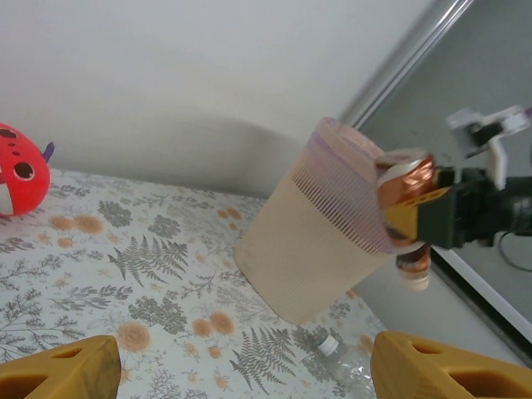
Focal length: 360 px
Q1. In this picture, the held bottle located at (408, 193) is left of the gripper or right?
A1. right

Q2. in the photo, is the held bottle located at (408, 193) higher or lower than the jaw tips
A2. higher

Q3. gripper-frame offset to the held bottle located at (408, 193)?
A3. right 17.3 cm, down 6.3 cm, forward 27.9 cm

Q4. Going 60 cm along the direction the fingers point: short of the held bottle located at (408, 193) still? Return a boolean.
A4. false

